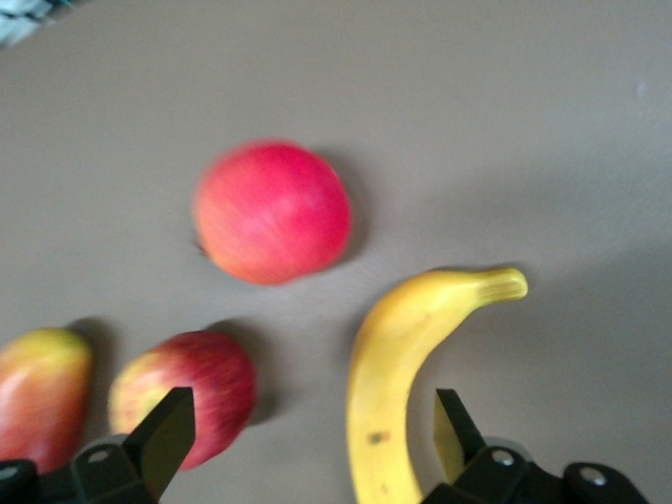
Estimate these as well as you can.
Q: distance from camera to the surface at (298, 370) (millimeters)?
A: 255 millimetres
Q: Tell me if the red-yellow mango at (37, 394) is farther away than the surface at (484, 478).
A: yes
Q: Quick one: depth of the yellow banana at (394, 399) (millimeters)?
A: 207 millimetres
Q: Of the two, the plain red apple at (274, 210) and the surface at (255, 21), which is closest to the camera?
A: the plain red apple at (274, 210)
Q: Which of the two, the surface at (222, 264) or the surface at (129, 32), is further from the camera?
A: the surface at (129, 32)
